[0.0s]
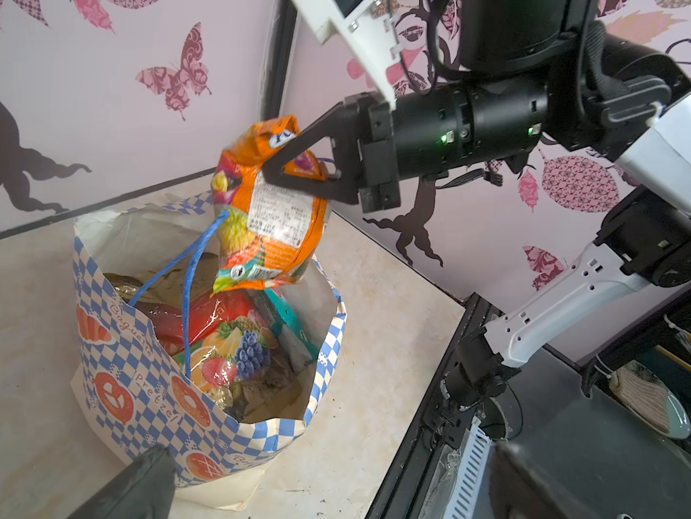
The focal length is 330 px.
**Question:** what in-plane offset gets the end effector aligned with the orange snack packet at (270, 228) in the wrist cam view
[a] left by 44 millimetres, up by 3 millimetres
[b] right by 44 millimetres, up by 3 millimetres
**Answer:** a

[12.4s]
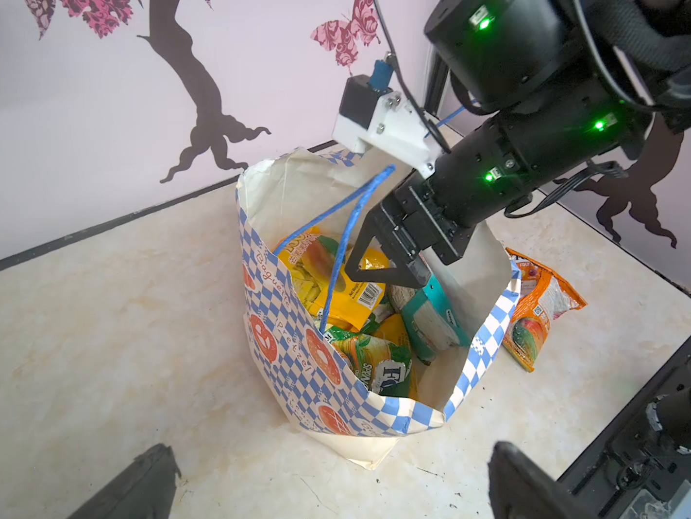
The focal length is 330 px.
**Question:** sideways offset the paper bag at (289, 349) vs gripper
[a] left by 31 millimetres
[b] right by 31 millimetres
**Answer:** a

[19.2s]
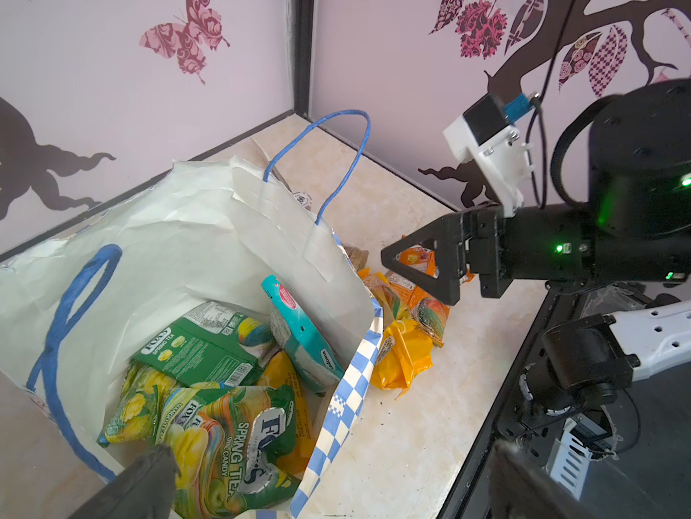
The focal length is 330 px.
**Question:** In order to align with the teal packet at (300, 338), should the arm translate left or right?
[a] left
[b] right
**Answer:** a

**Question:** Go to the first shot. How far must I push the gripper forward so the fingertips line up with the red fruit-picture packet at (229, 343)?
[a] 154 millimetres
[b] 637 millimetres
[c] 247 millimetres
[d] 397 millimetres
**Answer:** c

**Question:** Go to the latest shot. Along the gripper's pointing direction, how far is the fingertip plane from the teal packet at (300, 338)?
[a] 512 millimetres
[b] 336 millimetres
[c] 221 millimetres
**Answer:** c

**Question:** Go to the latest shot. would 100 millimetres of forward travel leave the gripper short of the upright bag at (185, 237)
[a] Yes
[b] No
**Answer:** a

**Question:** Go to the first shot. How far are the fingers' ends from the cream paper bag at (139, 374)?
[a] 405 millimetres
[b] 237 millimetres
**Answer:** b

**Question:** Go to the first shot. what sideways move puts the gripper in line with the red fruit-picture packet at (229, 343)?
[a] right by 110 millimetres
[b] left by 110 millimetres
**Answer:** b

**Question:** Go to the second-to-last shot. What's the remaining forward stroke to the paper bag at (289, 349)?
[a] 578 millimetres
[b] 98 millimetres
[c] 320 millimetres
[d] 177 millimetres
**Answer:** d

